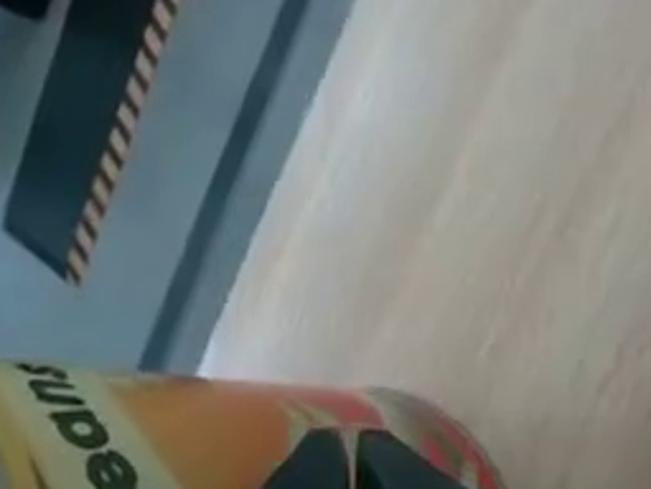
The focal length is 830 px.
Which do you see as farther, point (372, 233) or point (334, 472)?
point (372, 233)

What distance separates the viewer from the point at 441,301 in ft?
0.531

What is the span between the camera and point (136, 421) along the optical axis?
107 mm

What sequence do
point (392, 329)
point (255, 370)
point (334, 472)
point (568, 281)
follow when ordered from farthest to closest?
point (255, 370) > point (392, 329) > point (568, 281) > point (334, 472)

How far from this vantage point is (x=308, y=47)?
1629 millimetres

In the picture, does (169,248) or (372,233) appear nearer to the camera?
(372,233)

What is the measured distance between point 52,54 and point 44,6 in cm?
16.4

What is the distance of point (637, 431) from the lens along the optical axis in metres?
0.133

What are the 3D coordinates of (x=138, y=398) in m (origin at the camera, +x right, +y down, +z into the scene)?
(-0.026, 0.021, 0.111)

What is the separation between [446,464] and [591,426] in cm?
2.5

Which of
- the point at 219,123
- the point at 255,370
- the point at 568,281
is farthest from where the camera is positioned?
the point at 219,123

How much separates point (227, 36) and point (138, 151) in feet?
1.154

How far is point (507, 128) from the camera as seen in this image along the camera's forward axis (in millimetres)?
160

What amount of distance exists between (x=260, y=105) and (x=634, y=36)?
5.153 feet

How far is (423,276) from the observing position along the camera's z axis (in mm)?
166

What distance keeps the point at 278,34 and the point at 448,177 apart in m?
1.581

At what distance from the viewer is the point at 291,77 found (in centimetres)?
164.7

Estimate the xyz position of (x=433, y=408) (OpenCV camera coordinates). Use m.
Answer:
(0.020, 0.031, 0.155)

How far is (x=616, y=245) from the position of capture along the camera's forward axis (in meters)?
0.142

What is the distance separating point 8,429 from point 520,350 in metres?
0.091

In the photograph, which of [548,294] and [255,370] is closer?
[548,294]

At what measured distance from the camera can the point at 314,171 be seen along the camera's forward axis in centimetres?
19.0

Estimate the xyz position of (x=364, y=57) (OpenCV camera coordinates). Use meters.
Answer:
(0.008, -0.041, 0.186)
